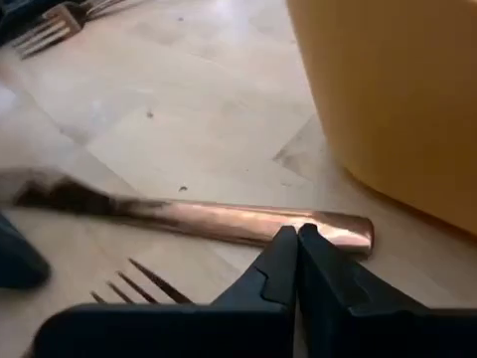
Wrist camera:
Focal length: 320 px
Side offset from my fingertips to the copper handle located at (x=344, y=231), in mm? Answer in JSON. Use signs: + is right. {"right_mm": 17}
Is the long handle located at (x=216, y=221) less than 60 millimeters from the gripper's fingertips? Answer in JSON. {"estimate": true}
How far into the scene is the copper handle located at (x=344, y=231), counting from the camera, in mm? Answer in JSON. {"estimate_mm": 112}
